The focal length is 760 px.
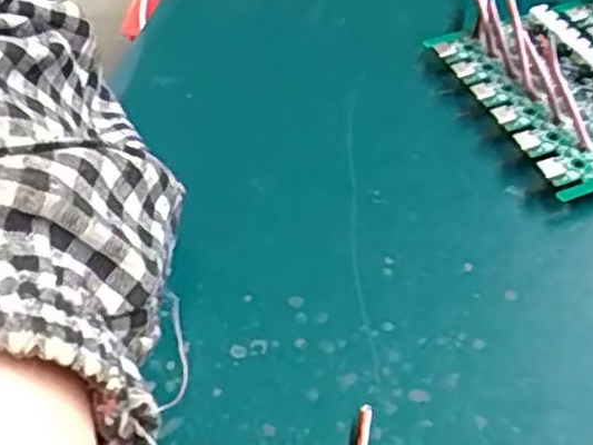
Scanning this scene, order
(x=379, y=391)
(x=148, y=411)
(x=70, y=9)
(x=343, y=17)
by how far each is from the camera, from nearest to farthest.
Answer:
(x=148, y=411), (x=379, y=391), (x=70, y=9), (x=343, y=17)

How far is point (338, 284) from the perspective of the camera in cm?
24.0

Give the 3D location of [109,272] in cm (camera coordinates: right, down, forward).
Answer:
(-4.6, 1.2, 19.1)

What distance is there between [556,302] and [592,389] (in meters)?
0.031

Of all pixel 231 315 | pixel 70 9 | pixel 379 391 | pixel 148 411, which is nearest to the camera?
pixel 148 411

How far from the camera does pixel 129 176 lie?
0.677 feet

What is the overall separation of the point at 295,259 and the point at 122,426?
9.7cm

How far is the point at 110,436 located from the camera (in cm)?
16.7

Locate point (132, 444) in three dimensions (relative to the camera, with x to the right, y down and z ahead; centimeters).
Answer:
(-3.6, 4.9, 17.1)

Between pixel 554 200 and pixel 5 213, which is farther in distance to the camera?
pixel 554 200

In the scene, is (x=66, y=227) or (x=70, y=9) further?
(x=70, y=9)

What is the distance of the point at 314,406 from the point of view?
0.212 metres

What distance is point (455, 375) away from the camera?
213 millimetres

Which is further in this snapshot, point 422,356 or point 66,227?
point 422,356

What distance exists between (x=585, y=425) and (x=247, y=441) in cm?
9.1

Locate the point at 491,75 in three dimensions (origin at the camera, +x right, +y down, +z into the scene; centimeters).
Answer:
(7.6, -5.8, 29.3)

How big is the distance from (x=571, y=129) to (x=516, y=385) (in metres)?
0.106

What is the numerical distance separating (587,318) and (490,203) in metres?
0.055

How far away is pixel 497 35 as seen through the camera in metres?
0.305

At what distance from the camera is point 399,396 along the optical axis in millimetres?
211

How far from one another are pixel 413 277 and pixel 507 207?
4.5 cm

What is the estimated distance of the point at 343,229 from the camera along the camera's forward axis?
0.839ft

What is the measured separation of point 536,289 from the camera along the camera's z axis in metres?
0.231
